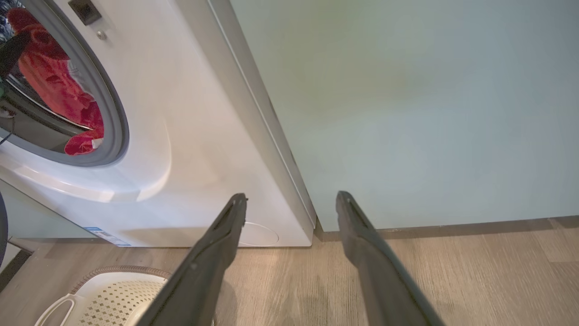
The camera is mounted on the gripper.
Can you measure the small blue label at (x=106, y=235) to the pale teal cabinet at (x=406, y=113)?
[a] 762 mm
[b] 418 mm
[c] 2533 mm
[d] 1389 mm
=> [a] 762 mm
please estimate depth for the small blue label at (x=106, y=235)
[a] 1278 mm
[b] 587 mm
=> [b] 587 mm
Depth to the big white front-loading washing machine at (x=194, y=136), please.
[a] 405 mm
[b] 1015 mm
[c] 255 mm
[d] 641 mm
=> [c] 255 mm
